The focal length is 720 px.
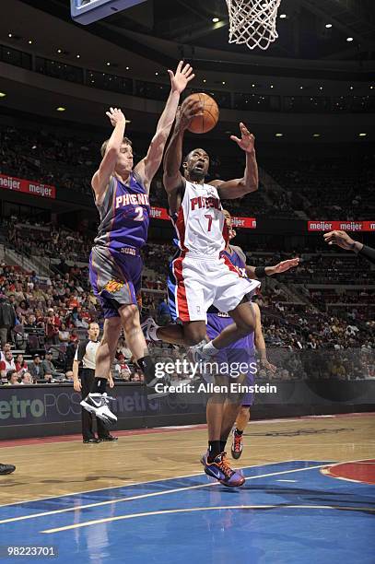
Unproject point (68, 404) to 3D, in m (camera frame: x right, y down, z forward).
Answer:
(-2.03, 2.08, 12.35)

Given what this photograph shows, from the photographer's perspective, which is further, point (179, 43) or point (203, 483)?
point (179, 43)

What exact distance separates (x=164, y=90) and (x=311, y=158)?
34.2 ft

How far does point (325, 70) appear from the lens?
30.3 meters

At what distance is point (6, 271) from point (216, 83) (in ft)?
48.7

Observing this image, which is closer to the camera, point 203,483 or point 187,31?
point 203,483

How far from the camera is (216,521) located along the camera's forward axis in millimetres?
4664

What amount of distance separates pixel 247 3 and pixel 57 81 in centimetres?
1571

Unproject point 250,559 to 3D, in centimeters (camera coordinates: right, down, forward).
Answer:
(32, 141, 367)

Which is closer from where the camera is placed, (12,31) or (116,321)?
(116,321)

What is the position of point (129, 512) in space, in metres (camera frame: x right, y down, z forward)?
(-0.40, 1.60, 5.02)

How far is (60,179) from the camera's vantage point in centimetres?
2661

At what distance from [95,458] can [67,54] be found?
2104 centimetres

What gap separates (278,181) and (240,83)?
18.5ft

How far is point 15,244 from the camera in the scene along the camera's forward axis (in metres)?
22.2

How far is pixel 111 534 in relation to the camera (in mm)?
4312

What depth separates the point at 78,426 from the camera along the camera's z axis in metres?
12.5

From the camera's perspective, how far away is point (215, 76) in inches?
1161

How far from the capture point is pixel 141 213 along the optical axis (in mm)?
5918

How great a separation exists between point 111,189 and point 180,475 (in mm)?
2869

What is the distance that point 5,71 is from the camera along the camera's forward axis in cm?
2341

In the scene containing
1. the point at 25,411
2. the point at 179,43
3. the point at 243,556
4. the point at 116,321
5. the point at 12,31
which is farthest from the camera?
the point at 179,43

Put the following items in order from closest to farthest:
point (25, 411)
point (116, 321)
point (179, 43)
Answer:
point (116, 321)
point (25, 411)
point (179, 43)
